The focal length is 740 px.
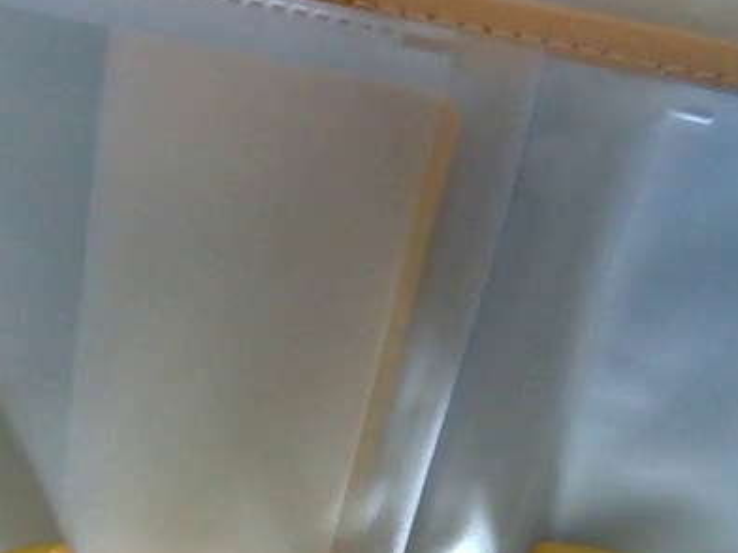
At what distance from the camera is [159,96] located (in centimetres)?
7.8

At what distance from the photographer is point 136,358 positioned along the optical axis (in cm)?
8.5

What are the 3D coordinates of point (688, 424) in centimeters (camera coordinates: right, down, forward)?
(3.6, 1.7, 8.6)

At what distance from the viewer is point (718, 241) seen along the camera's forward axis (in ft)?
0.266

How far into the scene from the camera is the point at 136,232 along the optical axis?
0.081 metres

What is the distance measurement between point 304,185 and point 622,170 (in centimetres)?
3.3

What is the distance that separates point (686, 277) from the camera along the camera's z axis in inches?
3.23

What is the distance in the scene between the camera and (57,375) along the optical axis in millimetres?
85

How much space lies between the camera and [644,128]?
7.8cm

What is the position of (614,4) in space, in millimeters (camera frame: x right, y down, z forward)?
(26, -29, 81)

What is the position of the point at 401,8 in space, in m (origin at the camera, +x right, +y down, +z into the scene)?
(0.003, -0.028, 0.078)

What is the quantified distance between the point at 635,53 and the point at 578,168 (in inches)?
0.55

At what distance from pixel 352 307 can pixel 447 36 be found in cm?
3.0

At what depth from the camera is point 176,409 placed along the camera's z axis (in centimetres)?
8.6

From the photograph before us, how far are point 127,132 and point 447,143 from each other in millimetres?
34

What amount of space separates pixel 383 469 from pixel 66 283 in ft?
0.141

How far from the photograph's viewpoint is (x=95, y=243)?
82mm
